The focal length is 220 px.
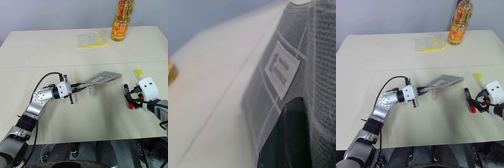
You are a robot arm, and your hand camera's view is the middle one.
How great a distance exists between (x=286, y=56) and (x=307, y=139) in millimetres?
80

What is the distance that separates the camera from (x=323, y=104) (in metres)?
0.058

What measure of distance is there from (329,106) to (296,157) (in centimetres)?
1.7

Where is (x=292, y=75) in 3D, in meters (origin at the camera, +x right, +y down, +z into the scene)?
(0.023, -0.005, 0.124)

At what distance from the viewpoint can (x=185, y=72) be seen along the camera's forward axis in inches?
20.58

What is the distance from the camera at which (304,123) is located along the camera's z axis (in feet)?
0.229

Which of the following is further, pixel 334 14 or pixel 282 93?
pixel 282 93

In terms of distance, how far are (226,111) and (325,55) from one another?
9.14 inches

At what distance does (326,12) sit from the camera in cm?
5.8

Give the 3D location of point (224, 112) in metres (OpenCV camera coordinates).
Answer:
(-0.033, 0.035, 0.280)

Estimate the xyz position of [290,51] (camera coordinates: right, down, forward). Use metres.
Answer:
(0.023, -0.020, 0.134)

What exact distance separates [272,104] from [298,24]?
53 millimetres

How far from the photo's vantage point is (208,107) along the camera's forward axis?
0.315 m

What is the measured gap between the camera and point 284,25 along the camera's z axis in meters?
0.157

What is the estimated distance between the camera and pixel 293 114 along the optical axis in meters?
0.073

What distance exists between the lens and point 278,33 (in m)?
0.165

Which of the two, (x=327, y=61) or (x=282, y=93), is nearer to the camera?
(x=327, y=61)

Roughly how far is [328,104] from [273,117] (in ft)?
0.271

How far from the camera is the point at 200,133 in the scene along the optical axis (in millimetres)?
270
